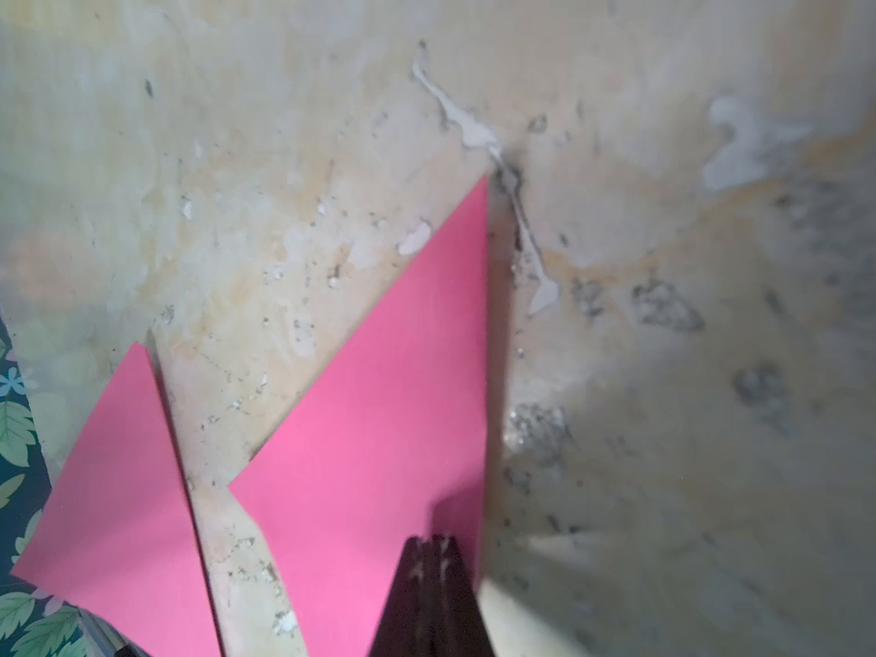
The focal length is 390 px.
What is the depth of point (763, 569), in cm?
6.4
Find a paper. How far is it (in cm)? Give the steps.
Location: (365, 473)
Opposite edges: (325, 371), (483, 499)
Apparent size = √((483 - 325)² + (499 - 371)²) = 203 px
Real size ≈ 5.3 cm
Depth = focal length · real size / apparent size = 390 · 5.3 / 203 = 10.2 cm
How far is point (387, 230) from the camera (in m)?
0.098
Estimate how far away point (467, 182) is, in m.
0.083
